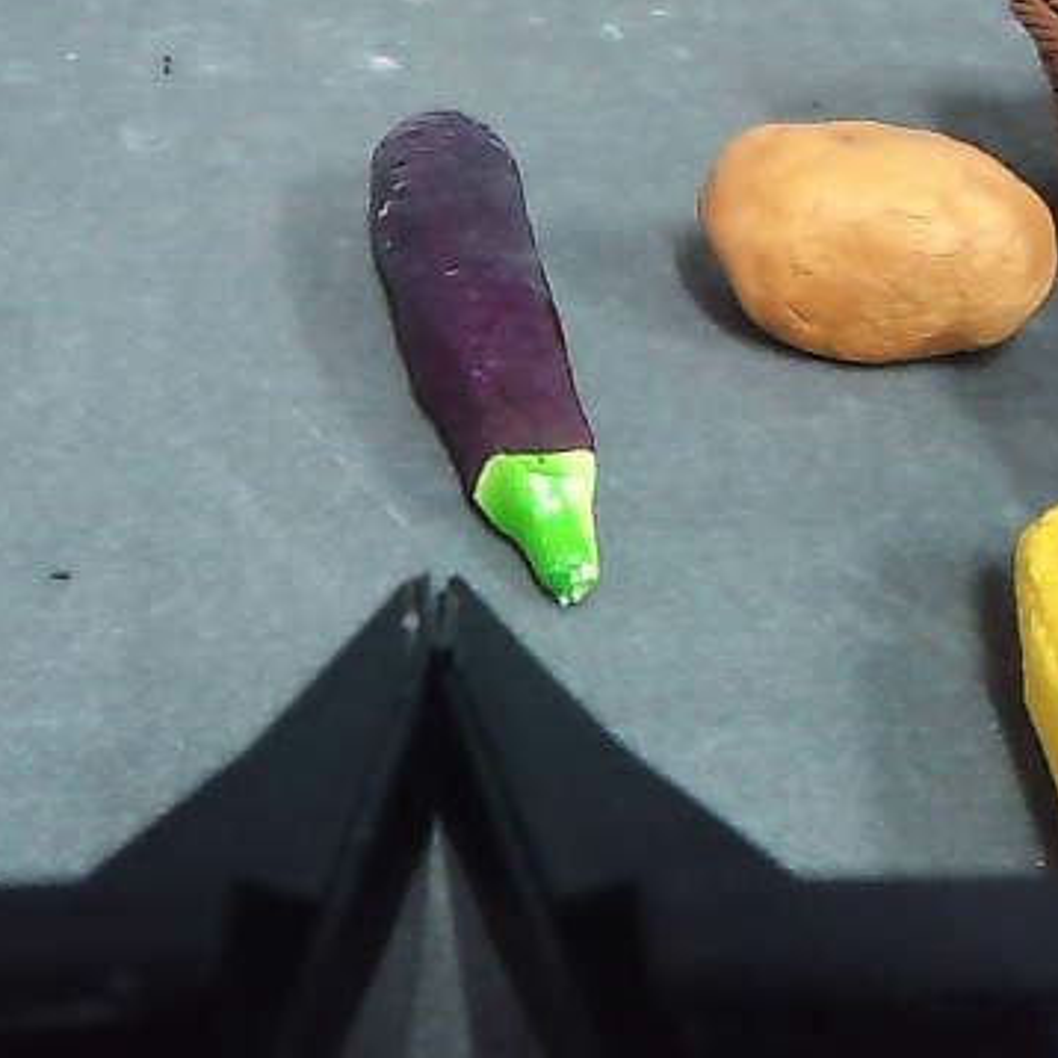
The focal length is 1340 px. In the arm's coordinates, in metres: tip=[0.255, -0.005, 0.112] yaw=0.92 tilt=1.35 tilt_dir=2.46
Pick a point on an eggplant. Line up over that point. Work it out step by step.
Eggplant: at (477, 314)
Spot straight below the gripper: below the picture
Offset right in the picture ≈ 0.018 m
Offset up in the picture ≈ 0.167 m
Picture right, in the arm's axes = (cos(yaw), sin(yaw)) = (cos(0.92), sin(0.92)) = (0.606, 0.796)
Picture up, in the arm's axes = (-sin(yaw), cos(yaw)) = (-0.796, 0.606)
Move = offset right × picture right + offset up × picture up = 0.018 × (0.606, 0.796) + 0.167 × (-0.796, 0.606) = (-0.122, 0.116) m
New position = tip + move = (0.255, -0.005) + (-0.122, 0.116) = (0.133, 0.111) m
Length of the move = √((-0.122)² + 0.116²) = 0.168 m
Lined up already (within 0.02 m)? 0.168 ≥ 0.02, so no
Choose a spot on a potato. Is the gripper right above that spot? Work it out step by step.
Potato: at (873, 240)
Spot straight below the gripper: below the picture
Offset right in the picture ≈ 0.115 m
Offset up in the picture ≈ 0.196 m
Picture right, in the arm's axes = (cos(yaw), sin(yaw)) = (cos(0.92), sin(0.92)) = (0.606, 0.796)
Picture up, in the arm's axes = (-sin(yaw), cos(yaw)) = (-0.796, 0.606)
Move = offset right × picture right + offset up × picture up = 0.115 × (0.606, 0.796) + 0.196 × (-0.796, 0.606) = (-0.086, 0.210) m
New position = tip + move = (0.255, -0.005) + (-0.086, 0.210) = (0.169, 0.205) m
Length of the move = √((-0.086)² + 0.210²) = 0.227 m
Lined up (within 0.02 m)? 0.227 ≥ 0.02, so no
